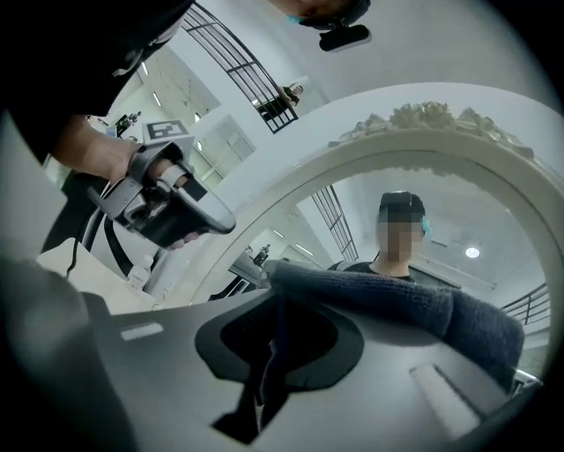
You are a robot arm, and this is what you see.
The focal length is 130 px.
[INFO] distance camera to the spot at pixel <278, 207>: 27 centimeters
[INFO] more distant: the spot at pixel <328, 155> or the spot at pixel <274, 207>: the spot at pixel <274, 207>
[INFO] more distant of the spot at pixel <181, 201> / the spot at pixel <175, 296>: the spot at pixel <175, 296>
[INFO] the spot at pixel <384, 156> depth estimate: 18 centimeters
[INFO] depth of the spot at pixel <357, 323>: 6 centimeters
